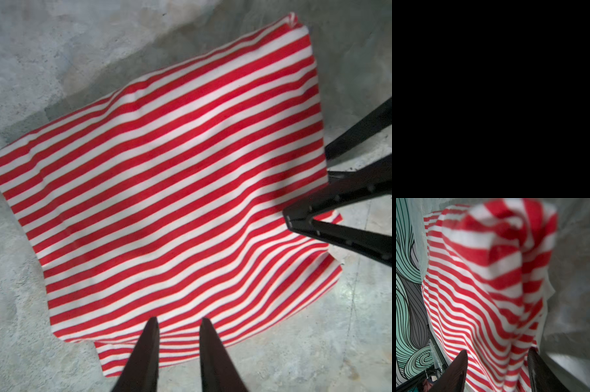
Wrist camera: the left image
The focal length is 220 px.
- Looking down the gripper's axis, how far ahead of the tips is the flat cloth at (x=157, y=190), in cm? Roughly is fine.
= 7
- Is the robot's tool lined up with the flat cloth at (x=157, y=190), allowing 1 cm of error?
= no
